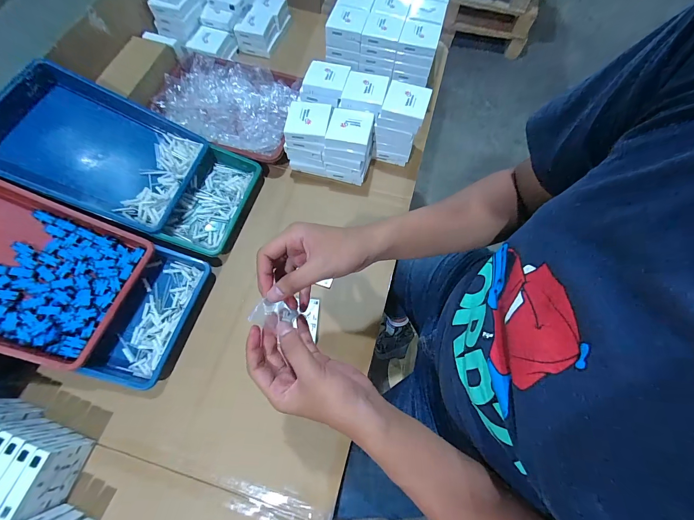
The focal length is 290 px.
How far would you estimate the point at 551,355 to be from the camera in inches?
8.72

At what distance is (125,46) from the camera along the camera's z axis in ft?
2.234

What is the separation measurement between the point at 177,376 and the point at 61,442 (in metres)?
0.167

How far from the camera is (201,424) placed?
50.8 cm

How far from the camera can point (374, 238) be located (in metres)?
0.334

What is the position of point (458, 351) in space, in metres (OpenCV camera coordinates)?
(0.135, 0.111, 0.353)

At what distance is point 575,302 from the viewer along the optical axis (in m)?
0.214

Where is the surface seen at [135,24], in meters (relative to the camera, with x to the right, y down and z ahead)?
(-0.499, -0.555, 0.686)

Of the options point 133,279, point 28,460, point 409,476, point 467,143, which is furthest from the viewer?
point 467,143

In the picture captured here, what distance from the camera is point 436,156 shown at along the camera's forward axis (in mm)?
1705

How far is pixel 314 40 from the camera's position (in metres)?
0.991

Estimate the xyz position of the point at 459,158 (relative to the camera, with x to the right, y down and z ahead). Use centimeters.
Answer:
(66.6, -59.8, 172.2)

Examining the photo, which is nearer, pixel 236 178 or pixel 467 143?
pixel 236 178

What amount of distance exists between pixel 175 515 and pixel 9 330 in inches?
15.12

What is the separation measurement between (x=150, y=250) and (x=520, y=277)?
60.1cm

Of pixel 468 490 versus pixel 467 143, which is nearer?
pixel 468 490

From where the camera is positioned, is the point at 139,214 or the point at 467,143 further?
the point at 467,143

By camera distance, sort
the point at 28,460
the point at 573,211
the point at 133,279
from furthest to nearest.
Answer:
the point at 133,279
the point at 28,460
the point at 573,211

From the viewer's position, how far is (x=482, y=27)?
74.63 inches

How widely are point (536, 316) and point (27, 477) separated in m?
0.659

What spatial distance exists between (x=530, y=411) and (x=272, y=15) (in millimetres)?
994

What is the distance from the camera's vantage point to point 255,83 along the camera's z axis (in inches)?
28.24
